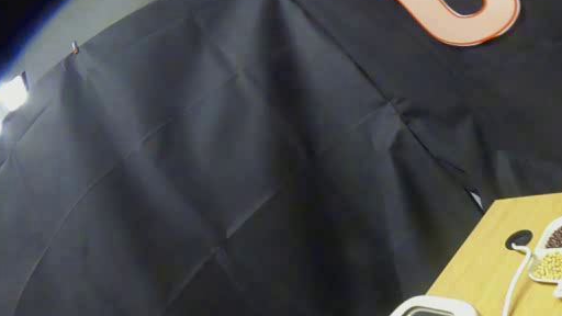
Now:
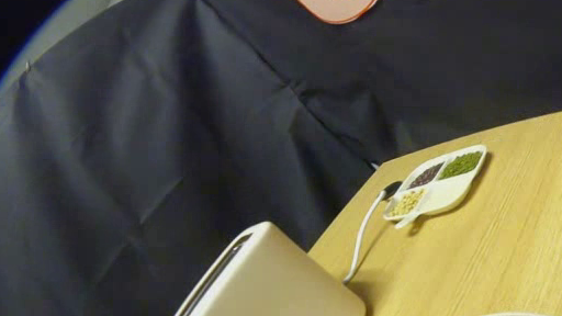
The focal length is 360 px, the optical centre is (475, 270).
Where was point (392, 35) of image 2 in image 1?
[519, 69]
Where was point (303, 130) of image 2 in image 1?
[404, 152]
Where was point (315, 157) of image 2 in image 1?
[415, 181]
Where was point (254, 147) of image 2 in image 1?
[351, 166]
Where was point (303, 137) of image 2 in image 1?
[403, 160]
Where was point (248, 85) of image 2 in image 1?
[345, 98]
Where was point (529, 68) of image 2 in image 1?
out of view
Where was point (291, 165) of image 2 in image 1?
[390, 187]
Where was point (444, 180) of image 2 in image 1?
out of view
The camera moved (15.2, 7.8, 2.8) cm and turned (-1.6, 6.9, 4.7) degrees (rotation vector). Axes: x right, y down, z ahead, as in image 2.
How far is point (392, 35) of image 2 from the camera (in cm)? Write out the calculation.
Same point in image 1: (519, 69)
Lens distortion: too large to triangulate
Depth by eye ≈ 60.6 cm
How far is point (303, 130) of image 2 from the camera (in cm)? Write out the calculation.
Same point in image 1: (404, 152)
Lens distortion: too large to triangulate
Depth by eye ≈ 88.5 cm
